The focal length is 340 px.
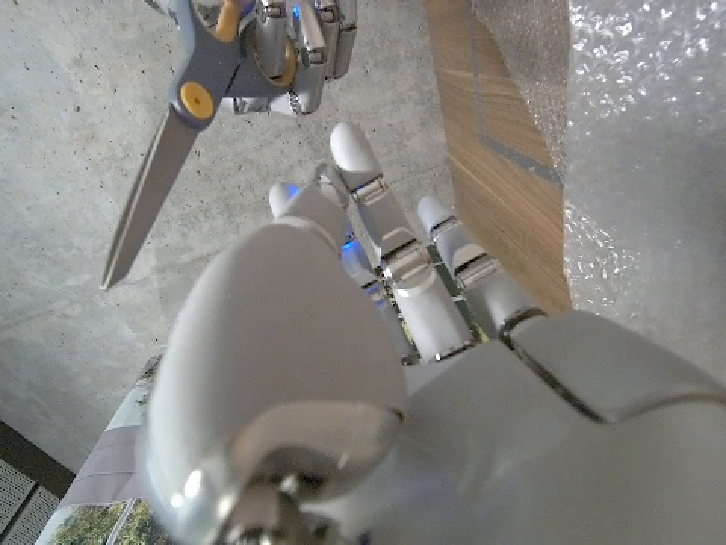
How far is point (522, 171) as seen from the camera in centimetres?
45.5

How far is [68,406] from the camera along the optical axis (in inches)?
40.87

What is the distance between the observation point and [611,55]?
187mm

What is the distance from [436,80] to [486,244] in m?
0.329

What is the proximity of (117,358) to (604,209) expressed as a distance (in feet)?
3.891

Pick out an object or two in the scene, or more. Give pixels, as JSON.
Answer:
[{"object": "scissors", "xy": [176, 133]}]

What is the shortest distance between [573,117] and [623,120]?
27 millimetres

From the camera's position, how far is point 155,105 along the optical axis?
0.698 meters

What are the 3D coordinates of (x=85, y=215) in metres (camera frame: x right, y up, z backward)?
(-0.658, 0.123, -0.785)

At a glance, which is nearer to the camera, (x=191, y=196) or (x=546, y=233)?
(x=546, y=233)

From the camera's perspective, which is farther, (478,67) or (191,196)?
(191,196)

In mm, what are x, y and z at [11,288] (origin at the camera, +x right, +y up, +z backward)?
(-909, -39, -848)

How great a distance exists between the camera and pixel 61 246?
81.1 cm

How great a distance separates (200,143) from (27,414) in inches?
40.52

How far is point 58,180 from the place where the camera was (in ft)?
2.448

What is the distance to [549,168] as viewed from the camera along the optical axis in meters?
0.390

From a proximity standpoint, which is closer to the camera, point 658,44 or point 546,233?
point 658,44

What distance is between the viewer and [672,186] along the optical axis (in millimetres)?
198
